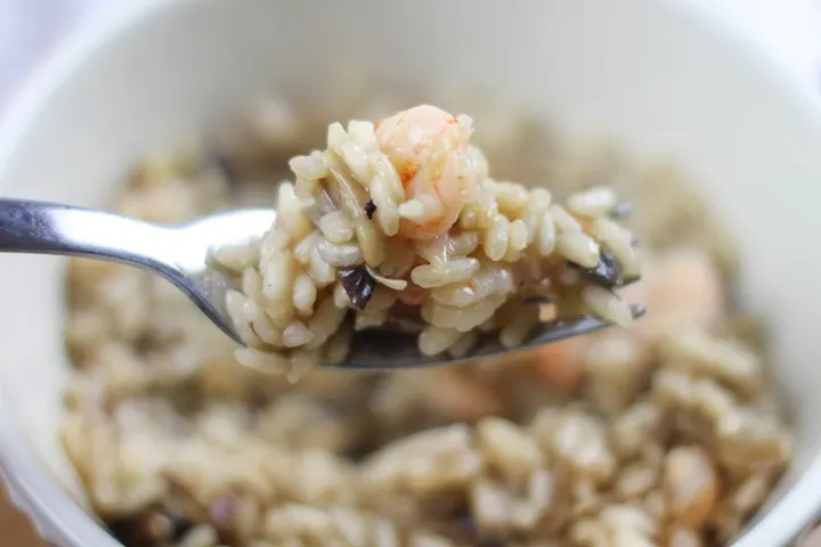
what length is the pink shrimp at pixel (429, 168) About 1.7cm
